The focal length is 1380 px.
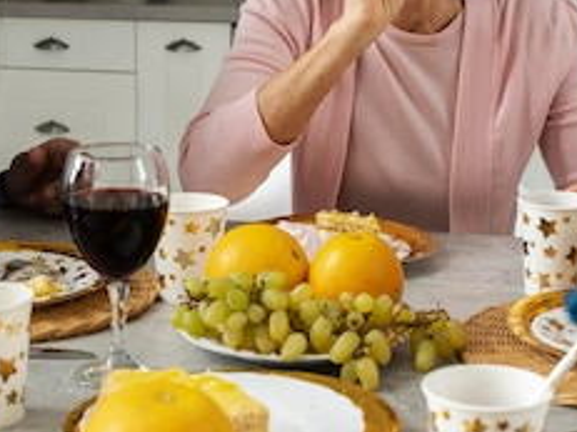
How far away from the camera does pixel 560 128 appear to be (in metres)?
2.17

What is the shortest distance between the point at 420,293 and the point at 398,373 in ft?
0.90

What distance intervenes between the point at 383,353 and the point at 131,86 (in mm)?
2804

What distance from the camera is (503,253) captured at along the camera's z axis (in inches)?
66.6

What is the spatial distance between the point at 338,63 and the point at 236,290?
73 cm

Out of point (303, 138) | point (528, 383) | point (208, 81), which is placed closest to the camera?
point (528, 383)

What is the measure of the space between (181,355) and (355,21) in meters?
0.77

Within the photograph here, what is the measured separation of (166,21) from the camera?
12.6 ft

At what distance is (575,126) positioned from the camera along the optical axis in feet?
7.07

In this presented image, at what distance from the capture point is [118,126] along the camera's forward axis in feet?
13.0

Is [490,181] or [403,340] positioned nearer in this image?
[403,340]

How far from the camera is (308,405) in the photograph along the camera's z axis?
3.66 feet

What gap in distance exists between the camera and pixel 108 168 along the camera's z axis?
121cm

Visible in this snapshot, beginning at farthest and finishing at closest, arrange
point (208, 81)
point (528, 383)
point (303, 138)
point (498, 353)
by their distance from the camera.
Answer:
point (208, 81), point (303, 138), point (498, 353), point (528, 383)

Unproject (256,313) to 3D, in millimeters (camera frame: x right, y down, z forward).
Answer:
(-29, 87, 1249)

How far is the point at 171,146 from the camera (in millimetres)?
3921

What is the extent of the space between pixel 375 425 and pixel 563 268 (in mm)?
440

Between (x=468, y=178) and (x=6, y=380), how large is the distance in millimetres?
1132

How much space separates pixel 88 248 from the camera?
1218mm

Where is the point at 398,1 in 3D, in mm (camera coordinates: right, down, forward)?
(160, -313, 2003)

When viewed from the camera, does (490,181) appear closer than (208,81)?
Yes

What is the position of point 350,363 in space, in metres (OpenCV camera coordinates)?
(0.05, 0.13, 1.20)
